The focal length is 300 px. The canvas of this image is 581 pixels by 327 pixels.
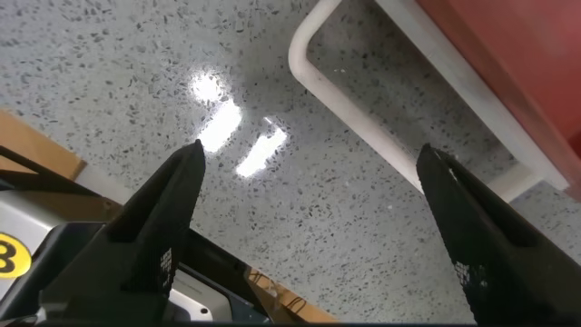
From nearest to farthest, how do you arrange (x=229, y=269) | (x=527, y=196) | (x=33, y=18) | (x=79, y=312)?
(x=79, y=312) < (x=33, y=18) < (x=527, y=196) < (x=229, y=269)

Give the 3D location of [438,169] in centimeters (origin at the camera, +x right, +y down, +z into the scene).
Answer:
(5.5, 0.1, 10.7)

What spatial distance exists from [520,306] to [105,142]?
0.217m

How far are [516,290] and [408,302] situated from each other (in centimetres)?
21.5

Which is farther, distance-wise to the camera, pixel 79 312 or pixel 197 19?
pixel 197 19

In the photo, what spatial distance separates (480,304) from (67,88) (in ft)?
0.741

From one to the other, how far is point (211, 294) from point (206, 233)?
12.3 centimetres

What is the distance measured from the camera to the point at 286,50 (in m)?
0.166

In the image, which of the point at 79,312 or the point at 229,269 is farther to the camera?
the point at 229,269

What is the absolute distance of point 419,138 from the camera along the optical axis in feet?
0.624

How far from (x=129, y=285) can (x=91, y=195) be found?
272 millimetres

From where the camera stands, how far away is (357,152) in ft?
0.637

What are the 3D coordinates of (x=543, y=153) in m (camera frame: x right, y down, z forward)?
(0.117, -0.006, 0.133)

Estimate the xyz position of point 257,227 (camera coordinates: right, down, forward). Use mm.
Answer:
(-23, 45, 221)

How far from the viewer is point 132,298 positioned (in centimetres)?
6.1

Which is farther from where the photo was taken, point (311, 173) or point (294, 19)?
point (311, 173)

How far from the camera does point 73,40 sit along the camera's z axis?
0.536 feet

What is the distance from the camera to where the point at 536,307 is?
6.3 cm

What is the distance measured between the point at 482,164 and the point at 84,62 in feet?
0.847

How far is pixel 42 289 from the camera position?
0.933 feet

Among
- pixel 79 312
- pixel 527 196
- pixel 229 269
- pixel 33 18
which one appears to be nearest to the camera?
pixel 79 312

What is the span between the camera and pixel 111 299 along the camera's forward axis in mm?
62

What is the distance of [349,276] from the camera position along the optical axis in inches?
9.61
